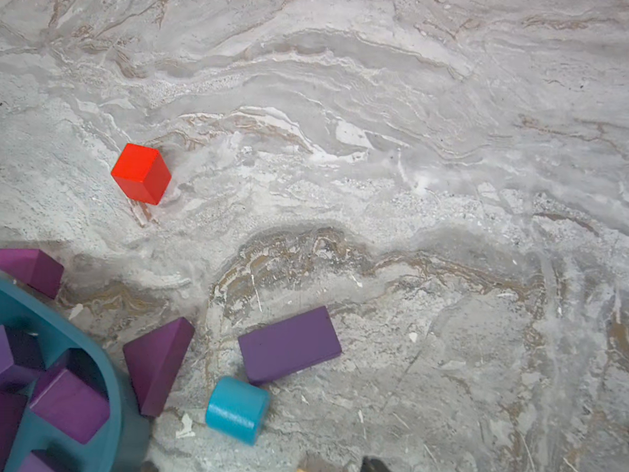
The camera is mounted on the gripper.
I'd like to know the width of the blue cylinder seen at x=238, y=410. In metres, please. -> 0.031 metres
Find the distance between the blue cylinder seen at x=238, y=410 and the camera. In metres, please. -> 0.200 metres
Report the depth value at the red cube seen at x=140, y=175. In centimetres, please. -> 27.1 centimetres
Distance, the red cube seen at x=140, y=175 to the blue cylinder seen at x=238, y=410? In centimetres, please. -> 17.7 centimetres
